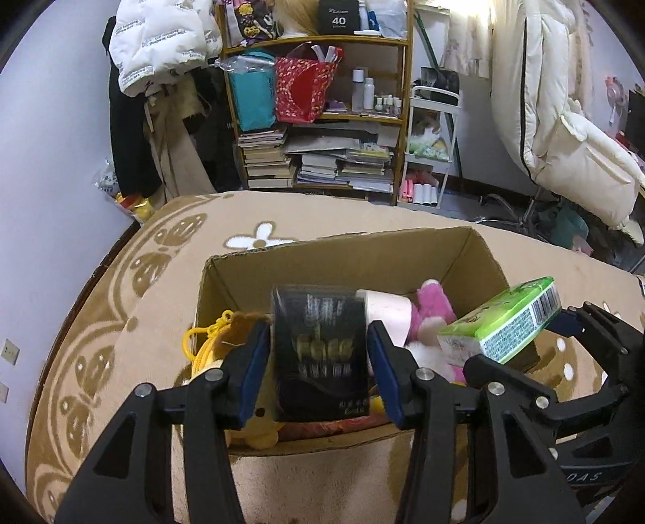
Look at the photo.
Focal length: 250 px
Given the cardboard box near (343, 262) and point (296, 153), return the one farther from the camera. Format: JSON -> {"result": "point (296, 153)"}
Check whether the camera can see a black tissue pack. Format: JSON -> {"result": true}
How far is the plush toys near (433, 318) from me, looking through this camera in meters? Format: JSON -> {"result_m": 0.209}
